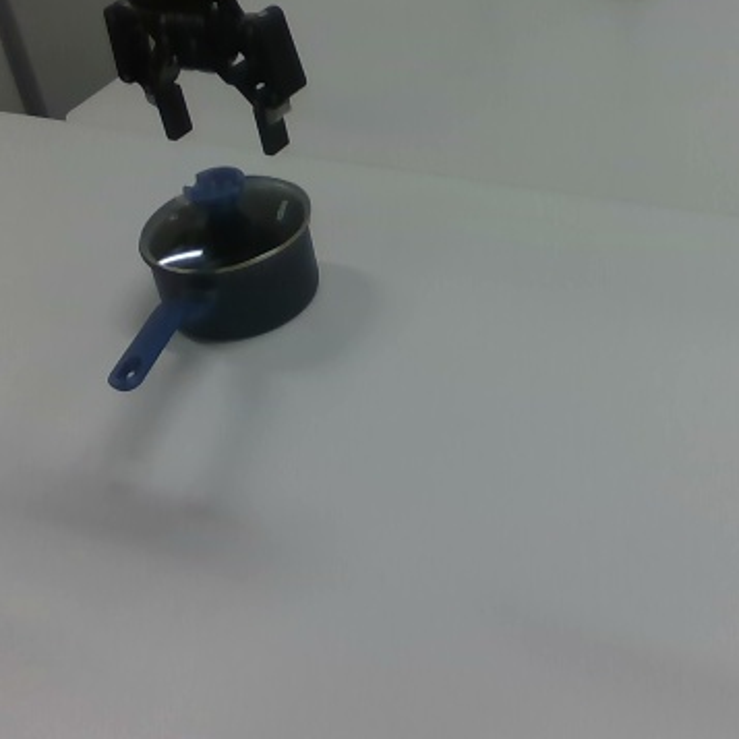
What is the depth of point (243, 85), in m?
0.849
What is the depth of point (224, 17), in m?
0.829
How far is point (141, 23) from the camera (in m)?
0.880
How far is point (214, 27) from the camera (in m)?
0.835
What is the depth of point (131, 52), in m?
0.894
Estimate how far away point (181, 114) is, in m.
0.922
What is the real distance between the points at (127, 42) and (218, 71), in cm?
8.7
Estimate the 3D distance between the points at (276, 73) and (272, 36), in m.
0.024
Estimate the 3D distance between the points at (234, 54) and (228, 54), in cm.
0.9
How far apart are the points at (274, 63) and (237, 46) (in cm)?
4.4
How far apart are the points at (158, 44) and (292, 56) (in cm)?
9.7
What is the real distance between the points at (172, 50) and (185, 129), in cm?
7.9
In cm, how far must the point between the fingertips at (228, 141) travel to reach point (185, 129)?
4.4
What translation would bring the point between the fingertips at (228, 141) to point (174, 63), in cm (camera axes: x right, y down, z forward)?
-3.2, -5.2, -3.2
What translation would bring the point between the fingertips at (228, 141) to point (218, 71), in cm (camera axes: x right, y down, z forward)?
0.3, -4.3, -6.0
